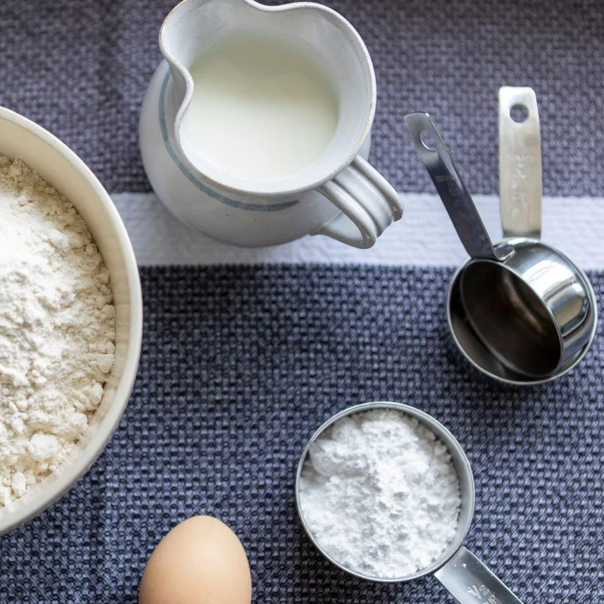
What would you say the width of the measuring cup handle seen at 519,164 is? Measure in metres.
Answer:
0.017 m
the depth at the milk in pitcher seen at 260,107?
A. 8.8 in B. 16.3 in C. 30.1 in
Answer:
B. 16.3 in
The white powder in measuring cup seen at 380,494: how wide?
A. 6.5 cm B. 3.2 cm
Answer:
A. 6.5 cm
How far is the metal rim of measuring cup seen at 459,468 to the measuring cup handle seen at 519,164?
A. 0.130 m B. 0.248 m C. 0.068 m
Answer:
A. 0.130 m
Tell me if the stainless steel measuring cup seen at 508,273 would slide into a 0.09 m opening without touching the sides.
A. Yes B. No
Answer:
A. Yes
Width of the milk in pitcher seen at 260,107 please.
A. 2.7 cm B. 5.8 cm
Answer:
B. 5.8 cm
